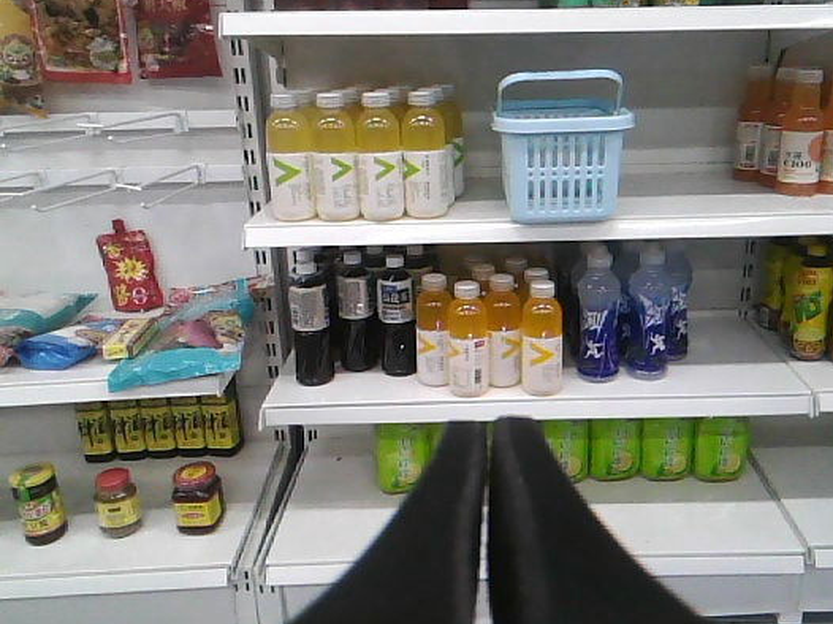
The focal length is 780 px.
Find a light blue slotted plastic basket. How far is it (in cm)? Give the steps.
Location: (562, 167)
Opposite edges: (500, 149), (623, 144)
Size in the image = √((623 − 500)² + (149 − 144)²) = 123 px
True size ≈ 17.2 cm
Depth = focal length × true size / size in the image = 780 × 17.2 / 123 = 109.1 cm
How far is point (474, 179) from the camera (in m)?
1.44
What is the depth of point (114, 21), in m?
1.31
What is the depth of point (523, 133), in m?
1.07
